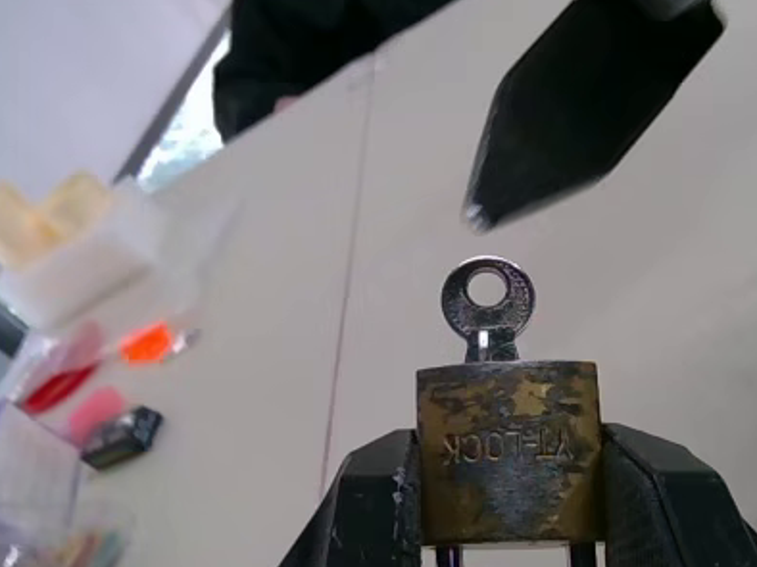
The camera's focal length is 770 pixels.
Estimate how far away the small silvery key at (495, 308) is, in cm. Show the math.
Real span ≈ 1.2 cm
Edges: (442, 308), (533, 308)
Span in the image = 533 - 442 = 91 px
Depth = focal length × real span / span in the image = 770 × 1.2 / 91 = 10.2 cm
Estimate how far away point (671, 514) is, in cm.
7.2
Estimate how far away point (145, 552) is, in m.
0.364
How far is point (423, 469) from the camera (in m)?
0.098
